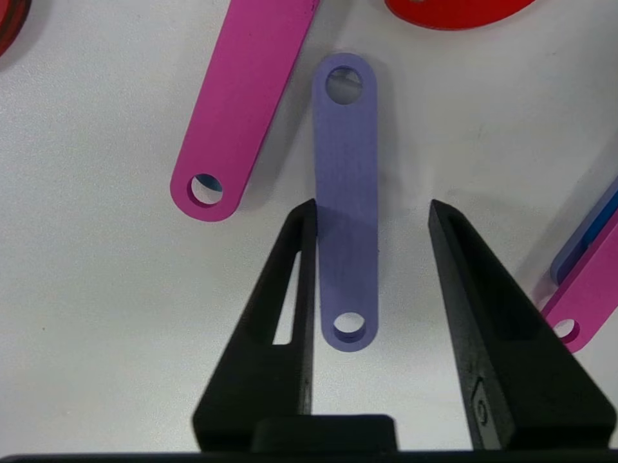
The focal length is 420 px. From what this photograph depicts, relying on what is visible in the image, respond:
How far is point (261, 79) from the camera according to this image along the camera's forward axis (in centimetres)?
10.8

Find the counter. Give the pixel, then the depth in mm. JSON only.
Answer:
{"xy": [62, 289], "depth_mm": 141}

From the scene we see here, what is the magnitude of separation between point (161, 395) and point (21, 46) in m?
0.118

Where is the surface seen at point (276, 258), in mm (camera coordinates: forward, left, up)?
(99, 7, -6)

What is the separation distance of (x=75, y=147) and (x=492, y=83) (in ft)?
0.403

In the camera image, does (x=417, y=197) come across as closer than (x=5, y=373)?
Yes

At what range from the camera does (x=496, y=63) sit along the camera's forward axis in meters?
0.114

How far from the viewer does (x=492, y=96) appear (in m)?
0.117

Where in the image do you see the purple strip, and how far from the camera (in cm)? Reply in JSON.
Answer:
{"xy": [346, 193], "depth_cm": 11.8}

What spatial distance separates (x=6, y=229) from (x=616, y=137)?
0.625ft

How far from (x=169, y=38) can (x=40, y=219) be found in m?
0.068

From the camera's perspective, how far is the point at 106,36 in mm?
115

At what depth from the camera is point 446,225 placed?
0.105 metres

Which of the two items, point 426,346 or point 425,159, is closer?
point 425,159

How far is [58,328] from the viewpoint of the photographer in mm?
146

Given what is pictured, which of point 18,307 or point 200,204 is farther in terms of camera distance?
point 18,307

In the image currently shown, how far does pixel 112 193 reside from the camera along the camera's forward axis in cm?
13.0

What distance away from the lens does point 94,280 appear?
0.459 feet

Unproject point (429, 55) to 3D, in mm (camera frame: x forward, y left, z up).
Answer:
(114, -34, 50)
